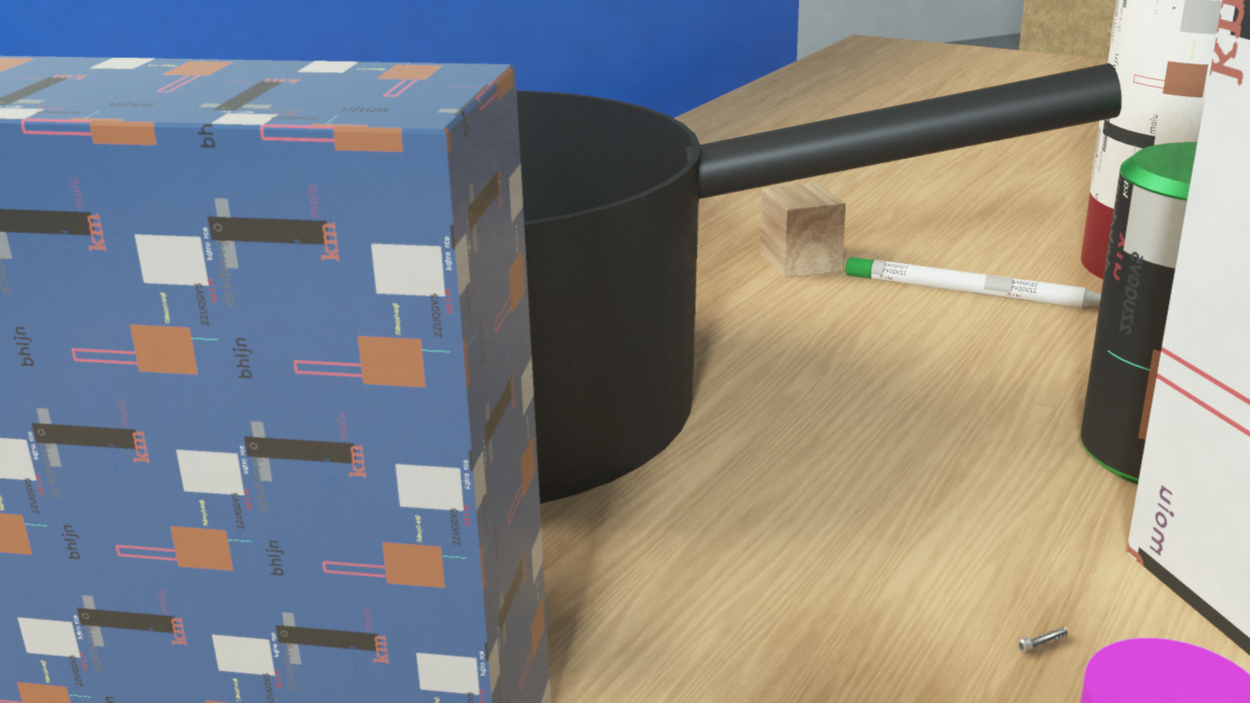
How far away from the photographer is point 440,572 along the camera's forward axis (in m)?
0.30

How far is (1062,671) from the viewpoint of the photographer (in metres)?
0.40

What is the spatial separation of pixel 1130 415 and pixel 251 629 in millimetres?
335

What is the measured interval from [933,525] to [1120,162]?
0.28 m

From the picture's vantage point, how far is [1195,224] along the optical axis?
402 mm

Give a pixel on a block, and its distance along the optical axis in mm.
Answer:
(802, 229), 693 mm

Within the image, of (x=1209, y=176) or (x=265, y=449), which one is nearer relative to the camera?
(x=265, y=449)

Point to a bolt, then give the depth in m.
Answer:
(1040, 640), 0.413 m

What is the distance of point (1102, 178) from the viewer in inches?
26.76

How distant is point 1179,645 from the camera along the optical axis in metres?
0.23

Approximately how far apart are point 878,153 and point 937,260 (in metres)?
0.21

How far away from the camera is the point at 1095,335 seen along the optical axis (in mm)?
507

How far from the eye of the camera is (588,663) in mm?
412

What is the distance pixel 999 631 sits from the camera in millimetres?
422

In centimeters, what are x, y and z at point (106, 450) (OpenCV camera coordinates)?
(-12.1, 2.3, 30.1)

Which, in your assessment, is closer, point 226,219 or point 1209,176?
point 226,219

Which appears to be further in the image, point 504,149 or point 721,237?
point 721,237

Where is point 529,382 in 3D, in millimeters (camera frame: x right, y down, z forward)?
(-25, 8, 339)

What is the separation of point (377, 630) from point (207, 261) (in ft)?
0.32
